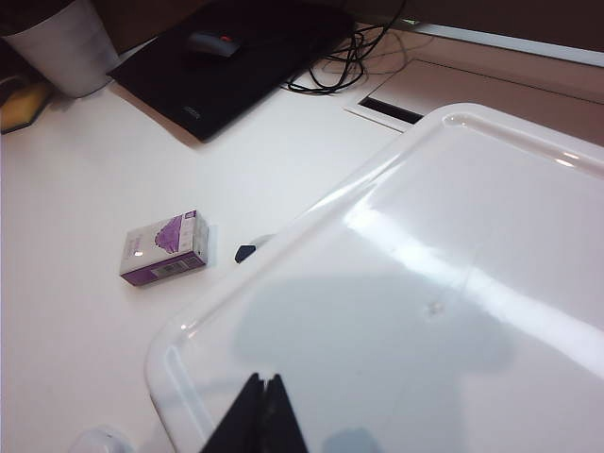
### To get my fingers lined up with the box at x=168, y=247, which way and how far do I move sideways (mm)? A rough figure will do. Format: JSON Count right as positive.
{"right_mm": -122}

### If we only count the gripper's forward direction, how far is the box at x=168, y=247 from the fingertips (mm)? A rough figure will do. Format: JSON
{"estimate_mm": 255}

